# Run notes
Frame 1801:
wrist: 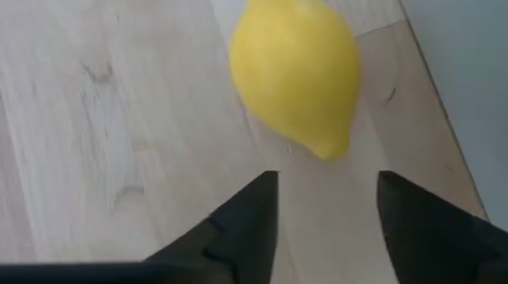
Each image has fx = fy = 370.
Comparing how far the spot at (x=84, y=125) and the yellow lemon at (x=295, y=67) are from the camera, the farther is the spot at (x=84, y=125).
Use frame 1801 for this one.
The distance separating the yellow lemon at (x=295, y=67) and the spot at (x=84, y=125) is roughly 9 cm.
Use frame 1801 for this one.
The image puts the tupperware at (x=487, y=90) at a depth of 9 cm.
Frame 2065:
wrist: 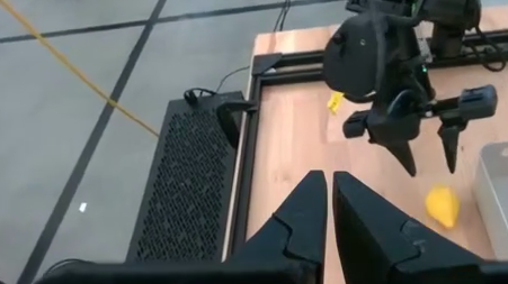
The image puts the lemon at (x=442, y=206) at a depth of 45 cm.
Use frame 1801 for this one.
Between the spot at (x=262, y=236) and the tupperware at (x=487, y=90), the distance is 7 cm.
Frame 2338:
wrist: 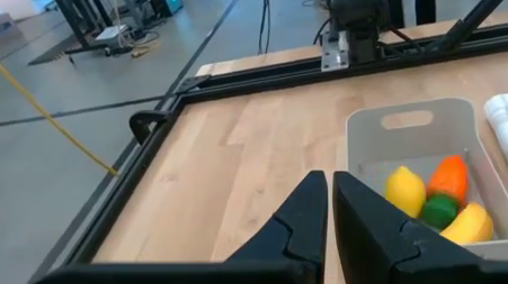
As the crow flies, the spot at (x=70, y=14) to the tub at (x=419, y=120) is 460 cm.
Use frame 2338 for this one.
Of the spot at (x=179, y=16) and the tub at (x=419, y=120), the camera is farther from the spot at (x=179, y=16).
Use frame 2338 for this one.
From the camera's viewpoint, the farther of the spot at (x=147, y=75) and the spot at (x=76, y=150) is the spot at (x=147, y=75).
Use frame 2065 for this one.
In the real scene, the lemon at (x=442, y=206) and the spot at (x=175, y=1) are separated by 280 cm, point to point.
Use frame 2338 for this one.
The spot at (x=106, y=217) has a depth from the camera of 51 cm.
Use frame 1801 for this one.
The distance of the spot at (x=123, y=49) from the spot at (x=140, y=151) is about 4 cm.
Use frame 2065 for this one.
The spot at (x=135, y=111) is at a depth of 214 cm.
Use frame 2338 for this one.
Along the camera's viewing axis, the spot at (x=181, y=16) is 477 cm out.
